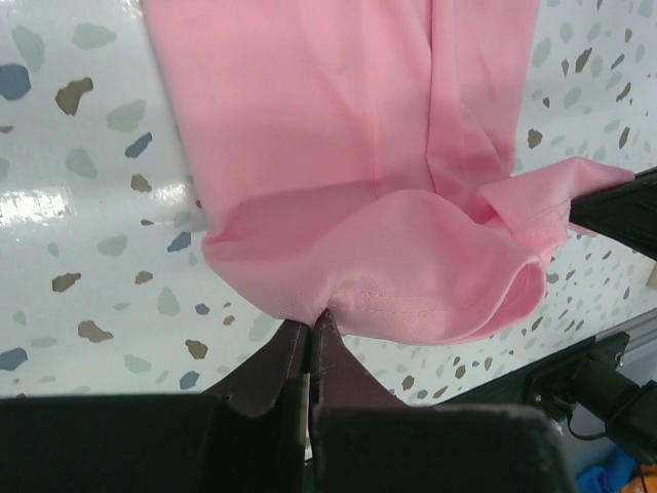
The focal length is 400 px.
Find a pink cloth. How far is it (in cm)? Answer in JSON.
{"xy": [347, 125], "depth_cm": 24.7}
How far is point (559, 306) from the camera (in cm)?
46.4
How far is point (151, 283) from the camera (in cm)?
23.5
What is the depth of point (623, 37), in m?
0.326
